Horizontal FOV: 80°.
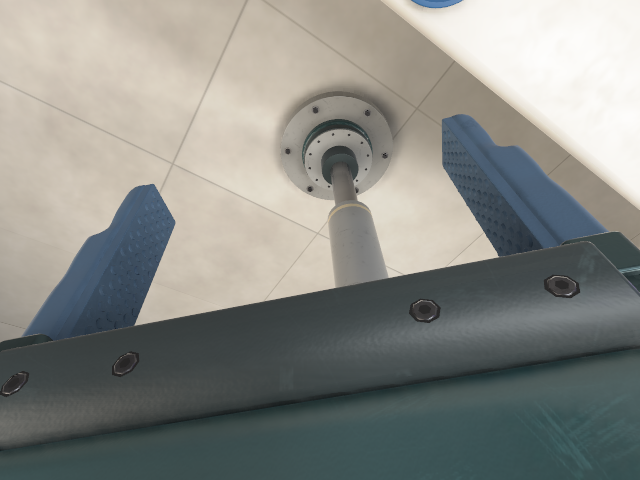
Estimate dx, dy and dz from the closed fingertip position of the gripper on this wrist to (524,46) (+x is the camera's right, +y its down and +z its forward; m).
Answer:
(0.225, -0.179, 0.256)

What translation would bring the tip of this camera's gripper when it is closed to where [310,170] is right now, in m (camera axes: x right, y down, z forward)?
(-0.023, -0.202, 1.108)

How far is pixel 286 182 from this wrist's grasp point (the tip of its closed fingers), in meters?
1.276

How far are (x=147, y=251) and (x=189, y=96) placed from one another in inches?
47.52

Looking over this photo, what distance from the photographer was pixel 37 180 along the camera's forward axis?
1.350 m

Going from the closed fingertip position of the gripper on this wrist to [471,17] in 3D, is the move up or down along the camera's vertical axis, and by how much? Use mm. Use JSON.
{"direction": "up", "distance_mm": 199}

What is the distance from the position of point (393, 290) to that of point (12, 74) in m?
1.494

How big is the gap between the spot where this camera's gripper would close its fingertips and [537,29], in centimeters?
39.0

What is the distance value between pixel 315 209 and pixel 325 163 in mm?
331

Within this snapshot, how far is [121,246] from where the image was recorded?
0.121 meters

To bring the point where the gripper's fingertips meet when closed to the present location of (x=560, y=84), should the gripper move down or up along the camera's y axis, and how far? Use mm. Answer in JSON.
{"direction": "up", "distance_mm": 150}

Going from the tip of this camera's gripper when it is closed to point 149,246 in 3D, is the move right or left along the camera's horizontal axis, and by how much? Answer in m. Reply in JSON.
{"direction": "left", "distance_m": 0.053}

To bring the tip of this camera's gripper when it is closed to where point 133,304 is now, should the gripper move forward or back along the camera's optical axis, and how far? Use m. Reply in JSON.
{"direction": "back", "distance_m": 0.029}

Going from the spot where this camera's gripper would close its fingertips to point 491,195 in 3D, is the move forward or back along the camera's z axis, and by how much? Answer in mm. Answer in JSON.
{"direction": "back", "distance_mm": 46}

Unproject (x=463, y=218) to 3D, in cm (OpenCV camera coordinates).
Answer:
(58.2, -8.7, 155.5)

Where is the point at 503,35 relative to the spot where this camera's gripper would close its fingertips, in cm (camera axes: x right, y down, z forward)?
(19.9, -18.7, 24.8)

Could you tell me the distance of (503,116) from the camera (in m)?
1.292

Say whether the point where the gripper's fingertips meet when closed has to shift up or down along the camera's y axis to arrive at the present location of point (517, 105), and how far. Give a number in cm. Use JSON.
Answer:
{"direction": "up", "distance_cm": 13.3}

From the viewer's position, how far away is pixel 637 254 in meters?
0.073

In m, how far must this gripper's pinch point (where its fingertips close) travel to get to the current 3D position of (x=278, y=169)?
1.251
